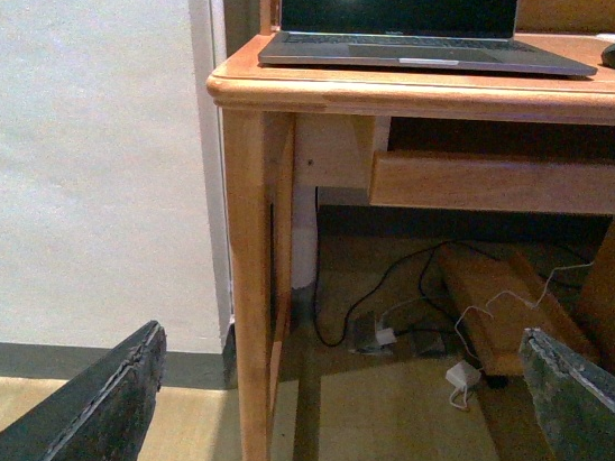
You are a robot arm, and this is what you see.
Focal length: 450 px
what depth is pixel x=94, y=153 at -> 0.704 m
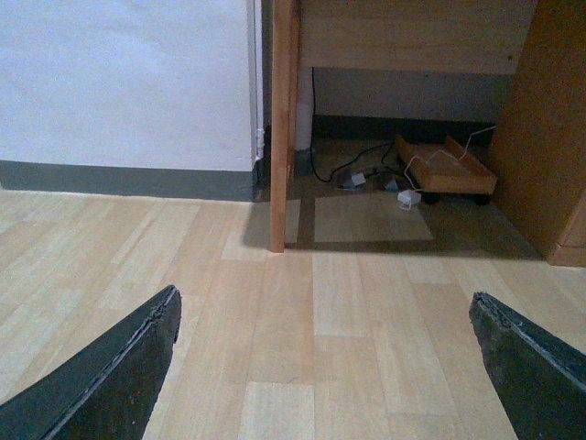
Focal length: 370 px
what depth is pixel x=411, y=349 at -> 0.725 m
